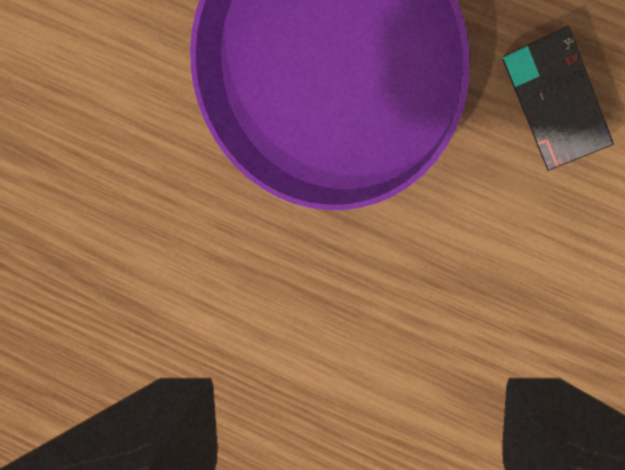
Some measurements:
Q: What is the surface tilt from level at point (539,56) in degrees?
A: 0°
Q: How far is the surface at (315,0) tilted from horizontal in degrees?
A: 0°
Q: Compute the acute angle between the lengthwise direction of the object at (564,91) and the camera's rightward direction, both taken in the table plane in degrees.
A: 62°
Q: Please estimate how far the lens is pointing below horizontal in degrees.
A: 64°
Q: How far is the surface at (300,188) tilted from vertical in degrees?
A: 6°
